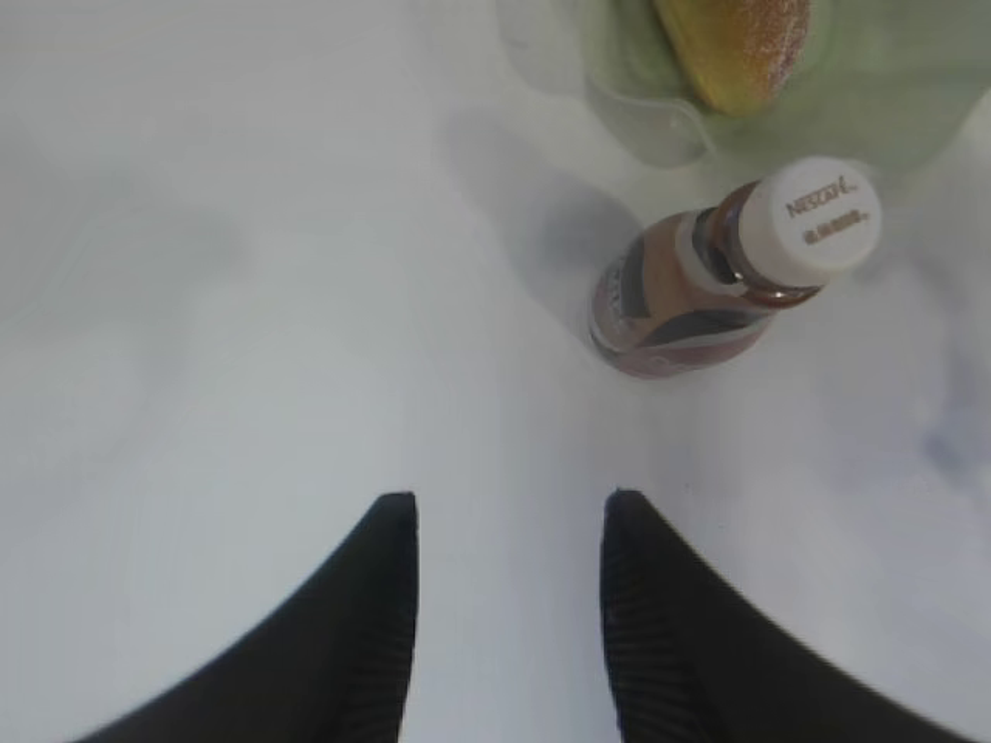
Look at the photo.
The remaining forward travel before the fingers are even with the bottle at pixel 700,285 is 13 centimeters.
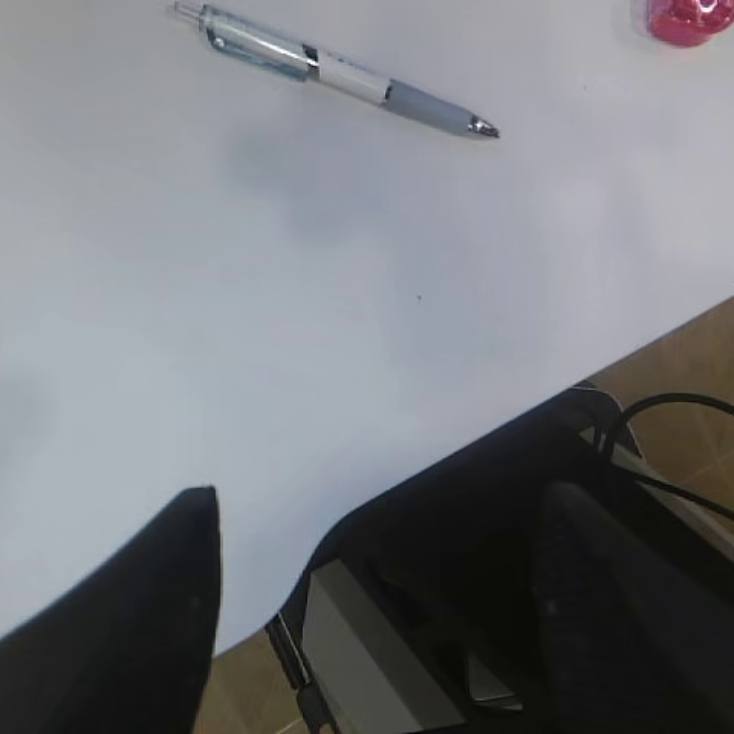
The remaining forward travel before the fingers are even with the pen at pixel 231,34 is 24 centimeters.
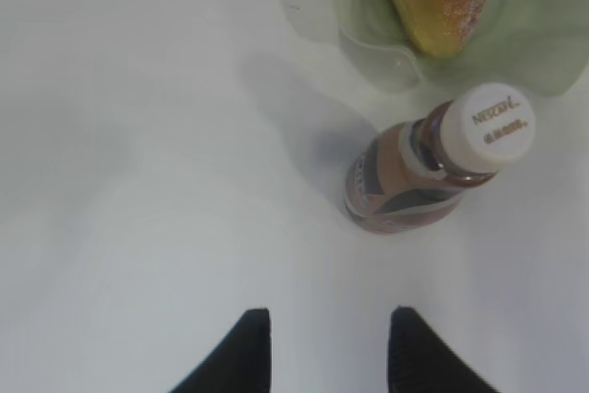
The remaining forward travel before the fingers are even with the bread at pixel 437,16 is 24 centimeters.
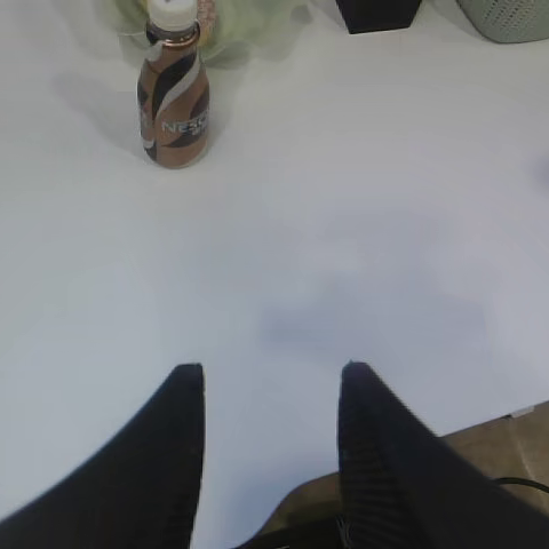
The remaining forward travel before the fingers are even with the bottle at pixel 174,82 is 34 centimeters.
